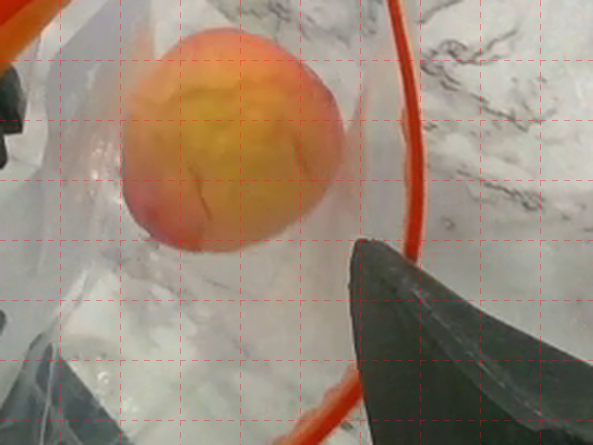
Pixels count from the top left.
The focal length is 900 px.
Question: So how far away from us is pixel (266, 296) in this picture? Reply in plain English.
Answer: Its depth is about 0.350 metres.

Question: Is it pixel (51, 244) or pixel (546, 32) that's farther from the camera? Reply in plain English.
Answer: The more distant is pixel (51, 244).

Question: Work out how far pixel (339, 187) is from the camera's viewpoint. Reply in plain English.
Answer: That's 0.340 metres.

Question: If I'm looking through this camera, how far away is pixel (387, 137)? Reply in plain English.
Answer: Estimated at 0.333 metres.

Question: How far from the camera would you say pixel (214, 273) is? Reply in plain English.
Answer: I'd say 0.364 metres.

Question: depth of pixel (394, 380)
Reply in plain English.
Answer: Close to 0.119 metres.

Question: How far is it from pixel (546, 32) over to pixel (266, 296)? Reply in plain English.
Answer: Estimated: 0.139 metres.

